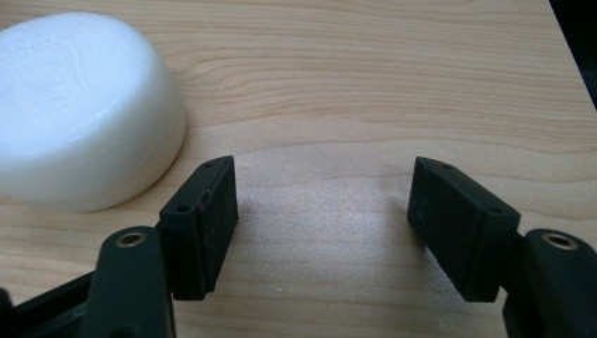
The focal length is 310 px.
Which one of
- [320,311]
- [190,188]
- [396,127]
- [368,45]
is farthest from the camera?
[368,45]

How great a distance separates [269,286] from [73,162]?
0.07 m

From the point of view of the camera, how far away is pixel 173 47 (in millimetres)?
149

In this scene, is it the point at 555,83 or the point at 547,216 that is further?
the point at 555,83

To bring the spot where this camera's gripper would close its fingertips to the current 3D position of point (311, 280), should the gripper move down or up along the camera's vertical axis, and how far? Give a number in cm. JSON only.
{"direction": "down", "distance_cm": 2.9}

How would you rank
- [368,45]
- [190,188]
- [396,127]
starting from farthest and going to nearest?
[368,45] > [396,127] > [190,188]

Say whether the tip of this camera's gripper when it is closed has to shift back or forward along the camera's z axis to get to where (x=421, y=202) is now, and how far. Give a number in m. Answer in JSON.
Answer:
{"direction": "back", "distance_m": 0.026}

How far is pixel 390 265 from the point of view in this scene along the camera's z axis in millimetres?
101

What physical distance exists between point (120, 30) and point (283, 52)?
0.232 ft

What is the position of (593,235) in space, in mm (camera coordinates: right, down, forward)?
(103, 23, 106)

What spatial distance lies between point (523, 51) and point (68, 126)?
192 millimetres

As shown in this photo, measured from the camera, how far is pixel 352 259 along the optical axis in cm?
10.1

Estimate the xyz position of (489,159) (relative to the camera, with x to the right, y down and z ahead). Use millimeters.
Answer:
(76, -4, 120)

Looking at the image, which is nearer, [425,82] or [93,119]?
[93,119]

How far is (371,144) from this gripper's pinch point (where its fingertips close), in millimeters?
28

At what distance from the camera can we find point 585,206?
0.11m

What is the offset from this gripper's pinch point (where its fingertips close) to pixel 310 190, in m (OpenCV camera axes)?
(-0.004, 0.002, 0.001)

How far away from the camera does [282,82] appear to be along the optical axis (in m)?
0.14

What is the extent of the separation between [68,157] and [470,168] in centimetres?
13.4

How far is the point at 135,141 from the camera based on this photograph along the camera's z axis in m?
0.09

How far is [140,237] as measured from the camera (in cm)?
6.2

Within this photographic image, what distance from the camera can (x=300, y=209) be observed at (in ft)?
0.36

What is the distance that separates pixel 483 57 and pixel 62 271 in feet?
0.64

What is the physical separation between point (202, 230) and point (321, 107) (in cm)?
8.2

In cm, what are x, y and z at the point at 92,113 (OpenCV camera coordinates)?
(-5.7, -1.5, 8.3)

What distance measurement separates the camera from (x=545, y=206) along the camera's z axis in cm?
11.1

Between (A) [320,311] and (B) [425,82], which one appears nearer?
(A) [320,311]
